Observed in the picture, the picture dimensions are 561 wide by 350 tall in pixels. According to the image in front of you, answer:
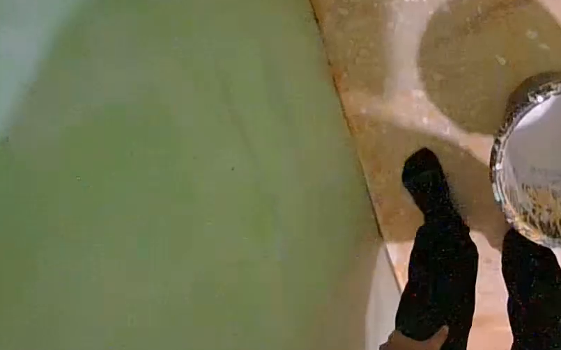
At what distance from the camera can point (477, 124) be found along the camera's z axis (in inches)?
34.16

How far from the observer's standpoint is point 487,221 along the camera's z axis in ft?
3.032

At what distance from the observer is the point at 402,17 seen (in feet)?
2.816

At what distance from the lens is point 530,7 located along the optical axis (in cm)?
71.7

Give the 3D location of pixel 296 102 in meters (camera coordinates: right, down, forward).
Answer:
(0.027, -0.137, 0.815)

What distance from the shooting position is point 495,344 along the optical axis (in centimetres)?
101.1

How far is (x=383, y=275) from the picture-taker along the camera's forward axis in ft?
3.399

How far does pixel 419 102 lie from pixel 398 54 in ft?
0.395

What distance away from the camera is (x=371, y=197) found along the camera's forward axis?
3.465 ft

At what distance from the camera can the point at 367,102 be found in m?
0.972

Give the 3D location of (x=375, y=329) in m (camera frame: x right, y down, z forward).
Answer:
(0.206, 0.354, 0.926)

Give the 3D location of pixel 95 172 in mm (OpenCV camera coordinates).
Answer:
(-234, -6, 502)

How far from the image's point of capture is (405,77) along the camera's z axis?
0.910 metres
